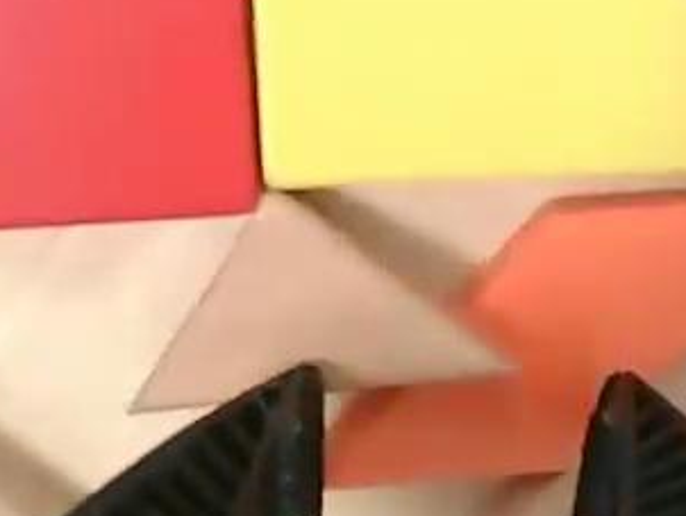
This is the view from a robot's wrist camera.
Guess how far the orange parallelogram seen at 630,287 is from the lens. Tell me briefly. 0.130 m or so.
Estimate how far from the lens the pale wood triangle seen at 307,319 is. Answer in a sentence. The depth is 0.131 m.
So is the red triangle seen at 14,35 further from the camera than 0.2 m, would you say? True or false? False.
